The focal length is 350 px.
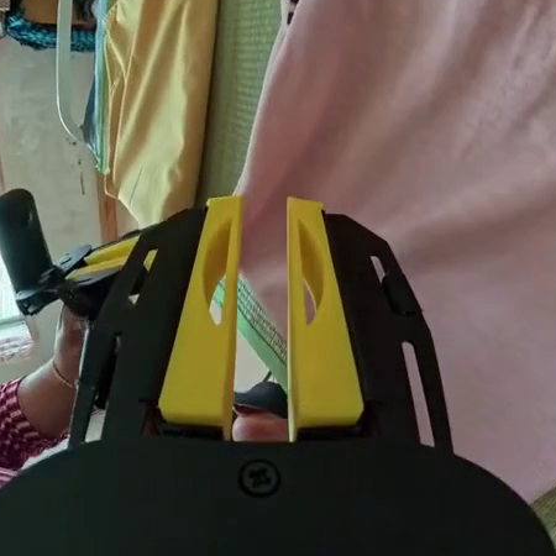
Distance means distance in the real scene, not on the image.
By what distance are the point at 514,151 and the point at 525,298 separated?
7.5 cm

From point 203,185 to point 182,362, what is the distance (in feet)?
1.11

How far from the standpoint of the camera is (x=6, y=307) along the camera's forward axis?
125.44 inches

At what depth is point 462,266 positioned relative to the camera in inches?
7.17

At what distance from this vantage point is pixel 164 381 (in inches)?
2.74

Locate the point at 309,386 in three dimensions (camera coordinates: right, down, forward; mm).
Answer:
(7, 23, 72)

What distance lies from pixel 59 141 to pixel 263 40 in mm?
3316

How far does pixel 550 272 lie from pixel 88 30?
2820 millimetres

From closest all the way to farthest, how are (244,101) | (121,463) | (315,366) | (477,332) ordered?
(121,463) < (315,366) < (477,332) < (244,101)

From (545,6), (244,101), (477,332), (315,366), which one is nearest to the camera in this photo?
(315,366)

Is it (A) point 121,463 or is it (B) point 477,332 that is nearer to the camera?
(A) point 121,463

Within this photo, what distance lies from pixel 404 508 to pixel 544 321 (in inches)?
6.25

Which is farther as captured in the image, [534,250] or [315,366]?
[534,250]

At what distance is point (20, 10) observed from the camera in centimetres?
143.6

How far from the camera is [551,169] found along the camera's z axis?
13.3 centimetres

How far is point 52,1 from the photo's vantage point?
157.1cm

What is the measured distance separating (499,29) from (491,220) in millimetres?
100

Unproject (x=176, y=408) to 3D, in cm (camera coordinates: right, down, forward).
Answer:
(-2.0, 2.6, 6.6)

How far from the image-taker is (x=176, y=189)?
0.39m

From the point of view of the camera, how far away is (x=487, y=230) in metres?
0.17

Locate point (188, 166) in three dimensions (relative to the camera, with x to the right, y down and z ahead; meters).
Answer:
(-0.102, -0.124, 0.371)

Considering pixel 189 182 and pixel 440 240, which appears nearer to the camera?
pixel 440 240

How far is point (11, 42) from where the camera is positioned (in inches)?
76.82
